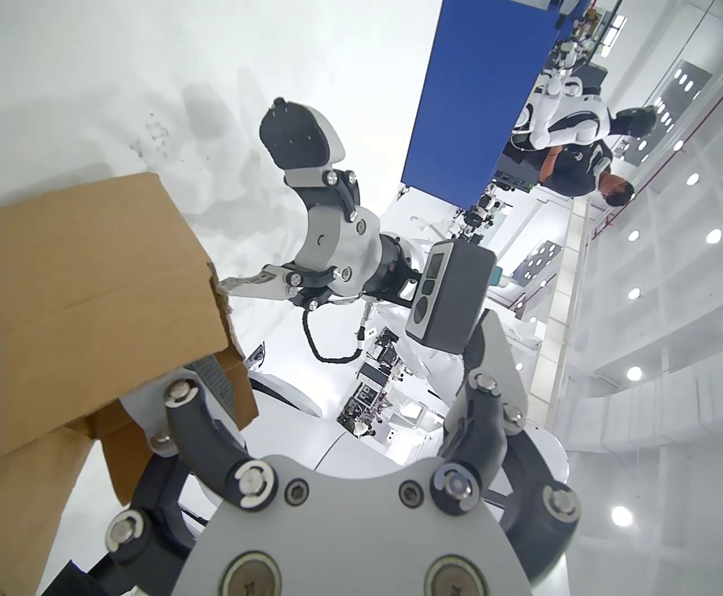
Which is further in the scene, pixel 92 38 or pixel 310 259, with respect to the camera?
pixel 310 259

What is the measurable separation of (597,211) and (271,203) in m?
10.976

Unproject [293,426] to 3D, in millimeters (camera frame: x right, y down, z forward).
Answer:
(-100, 209, 460)

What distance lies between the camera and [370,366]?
667.1 centimetres

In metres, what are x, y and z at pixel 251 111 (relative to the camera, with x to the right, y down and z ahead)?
(-0.072, -0.140, 0.188)

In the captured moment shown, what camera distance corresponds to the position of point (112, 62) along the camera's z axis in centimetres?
11.1

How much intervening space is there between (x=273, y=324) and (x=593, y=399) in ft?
31.910

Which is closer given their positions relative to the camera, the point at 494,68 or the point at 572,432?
the point at 494,68

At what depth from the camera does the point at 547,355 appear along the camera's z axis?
24.465ft

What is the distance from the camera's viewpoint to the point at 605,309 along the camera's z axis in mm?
6894

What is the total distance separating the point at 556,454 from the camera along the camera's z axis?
18.01 inches

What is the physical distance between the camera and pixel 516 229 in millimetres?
8059

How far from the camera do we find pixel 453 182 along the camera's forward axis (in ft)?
3.322

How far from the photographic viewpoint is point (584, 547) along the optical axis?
4.844 metres

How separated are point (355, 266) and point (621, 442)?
375.57 inches

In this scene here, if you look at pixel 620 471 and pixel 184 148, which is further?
pixel 620 471

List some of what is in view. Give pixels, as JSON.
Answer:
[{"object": "carton", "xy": [96, 281]}]

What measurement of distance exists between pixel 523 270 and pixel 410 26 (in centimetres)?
943.2
